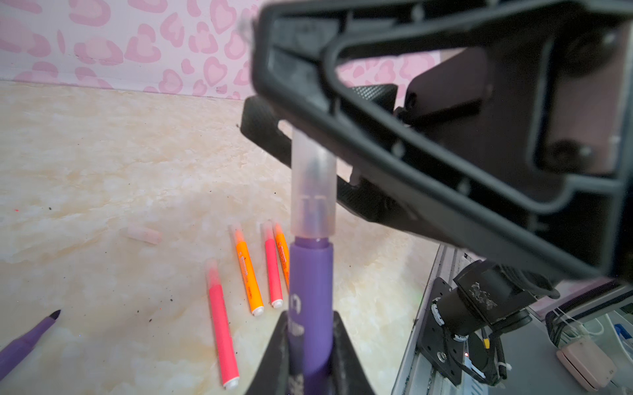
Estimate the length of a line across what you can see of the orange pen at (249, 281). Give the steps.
True size ≈ 13.8 cm
Edge pixels: (233, 224), (259, 314)
Apparent size = √((259 - 233)² + (314 - 224)²) = 94 px
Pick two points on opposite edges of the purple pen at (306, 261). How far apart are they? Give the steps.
True size ≈ 1.3 cm
Edge pixels: (290, 261), (332, 262)
Apparent size = √((332 - 290)² + (262 - 261)²) = 42 px
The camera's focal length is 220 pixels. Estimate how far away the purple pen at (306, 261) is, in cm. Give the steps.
Depth = focal length × true size / apparent size = 220 × 1.3 / 42 = 6.8 cm
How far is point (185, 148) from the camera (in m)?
0.435
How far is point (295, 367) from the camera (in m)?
0.065
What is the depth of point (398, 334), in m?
0.350
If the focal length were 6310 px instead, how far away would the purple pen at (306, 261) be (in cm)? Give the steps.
Depth = focal length × true size / apparent size = 6310 × 1.3 / 42 = 195.3 cm
